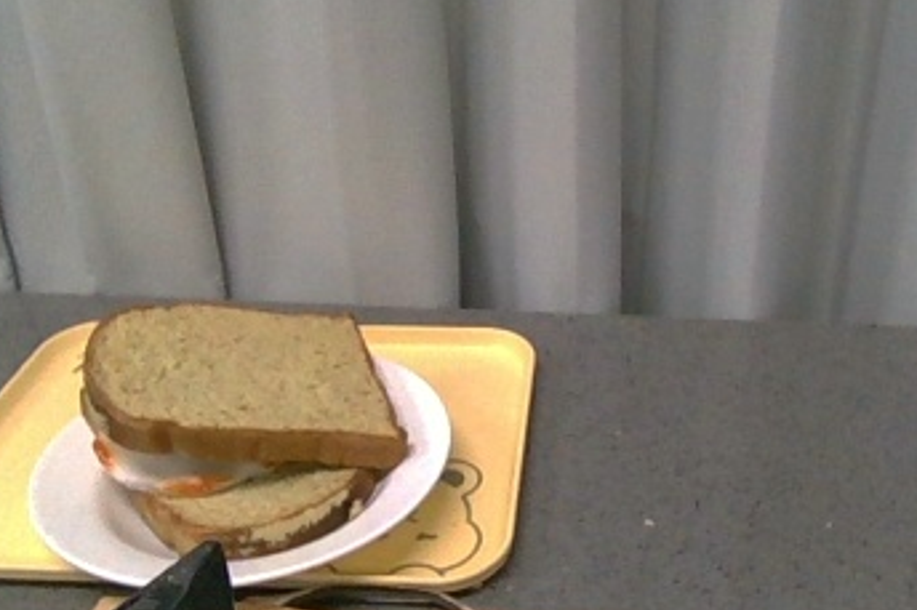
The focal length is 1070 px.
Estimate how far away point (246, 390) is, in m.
0.499
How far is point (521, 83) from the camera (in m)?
0.660
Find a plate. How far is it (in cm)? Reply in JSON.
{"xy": [86, 518], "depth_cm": 49.6}
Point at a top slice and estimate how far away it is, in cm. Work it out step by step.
Pixel: (203, 379)
Edge pixels: (82, 372), (386, 393)
Apparent size = √((386 - 82)² + (393 - 372)²) = 305 px
Actual size ≈ 13.9 cm
Depth = focal length × actual size / apparent size = 1070 × 13.9 / 305 = 48.8 cm
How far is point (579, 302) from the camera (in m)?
0.728
